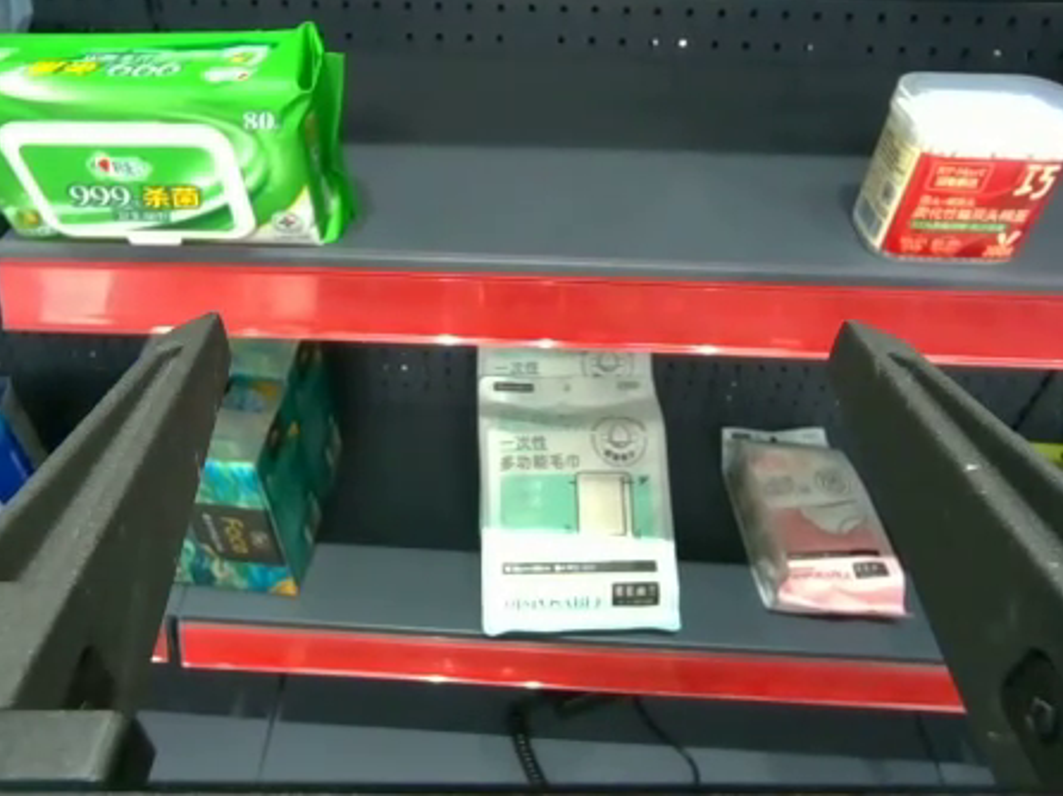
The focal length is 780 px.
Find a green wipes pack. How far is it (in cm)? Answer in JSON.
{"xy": [151, 139], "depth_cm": 37.0}
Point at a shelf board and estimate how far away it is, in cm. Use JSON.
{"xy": [384, 616], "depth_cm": 71.0}
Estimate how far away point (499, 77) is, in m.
0.610
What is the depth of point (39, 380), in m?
0.842
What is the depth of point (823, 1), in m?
0.594
